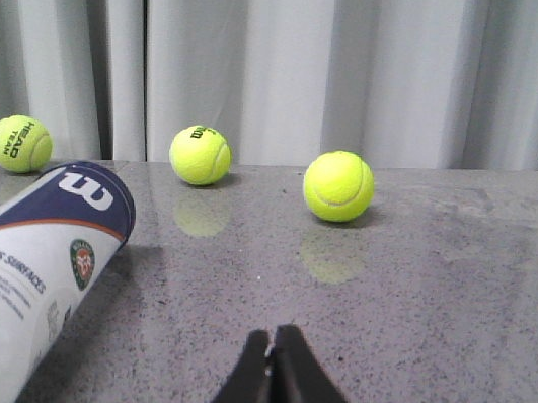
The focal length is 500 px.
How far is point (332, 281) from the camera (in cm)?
36.8
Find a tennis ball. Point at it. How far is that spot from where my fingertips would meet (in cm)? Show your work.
Where the fingertips would meet: at (286, 366), depth ≈ 11.7 cm
Tennis ball: at (338, 180), depth ≈ 44.7 cm
Forward = object depth − fingertip depth = 44.7 − 11.7 = 33.0 cm
Right of the fingertips ≈ 5.6 cm
Down from the fingertips ≈ -7.6 cm
Distance = √(forward² + right² + down²) = √(33.0² + 5.6² + (-7.6)²) = 34.3 cm
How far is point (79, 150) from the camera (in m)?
0.658
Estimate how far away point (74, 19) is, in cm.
60.1
